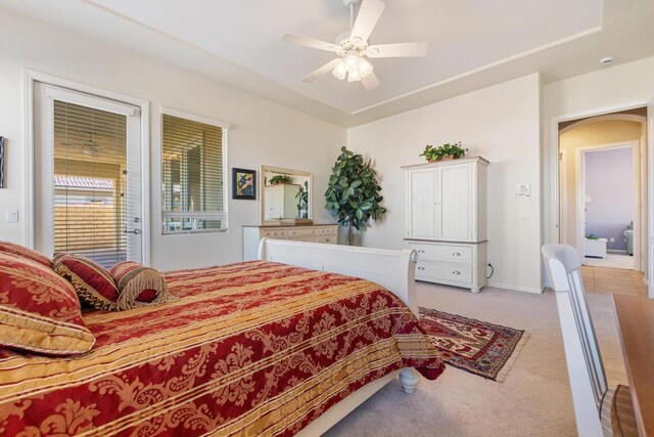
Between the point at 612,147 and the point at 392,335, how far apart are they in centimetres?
628

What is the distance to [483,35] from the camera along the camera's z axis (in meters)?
2.98

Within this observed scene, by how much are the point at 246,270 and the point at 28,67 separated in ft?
9.16

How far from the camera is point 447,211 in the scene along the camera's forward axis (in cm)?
407

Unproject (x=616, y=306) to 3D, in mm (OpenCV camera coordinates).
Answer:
(945, 287, 951)

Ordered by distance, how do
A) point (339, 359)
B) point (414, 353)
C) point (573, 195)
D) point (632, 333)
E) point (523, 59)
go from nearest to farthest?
point (632, 333) → point (339, 359) → point (414, 353) → point (523, 59) → point (573, 195)

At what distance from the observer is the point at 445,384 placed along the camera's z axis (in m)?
1.80

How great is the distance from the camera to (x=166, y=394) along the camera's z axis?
798 mm

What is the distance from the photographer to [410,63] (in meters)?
3.50

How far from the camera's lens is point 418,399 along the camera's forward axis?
1.66 meters

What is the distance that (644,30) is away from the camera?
9.33 ft

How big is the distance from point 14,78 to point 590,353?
4241 mm

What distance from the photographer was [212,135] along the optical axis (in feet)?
12.8

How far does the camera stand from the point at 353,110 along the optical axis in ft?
16.4

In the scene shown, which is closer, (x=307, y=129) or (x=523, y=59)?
(x=523, y=59)

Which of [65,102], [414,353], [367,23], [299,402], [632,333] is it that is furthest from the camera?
[65,102]

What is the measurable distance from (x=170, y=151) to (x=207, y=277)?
2.38 meters

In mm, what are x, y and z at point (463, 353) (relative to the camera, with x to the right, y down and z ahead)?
(1010, 998, 2156)

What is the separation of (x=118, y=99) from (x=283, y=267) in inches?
107

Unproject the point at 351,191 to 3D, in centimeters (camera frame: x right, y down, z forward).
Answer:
(42, -46, 508)

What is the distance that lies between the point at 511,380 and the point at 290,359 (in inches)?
61.9

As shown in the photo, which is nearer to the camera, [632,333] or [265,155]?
[632,333]

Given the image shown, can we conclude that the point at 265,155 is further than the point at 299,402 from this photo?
Yes
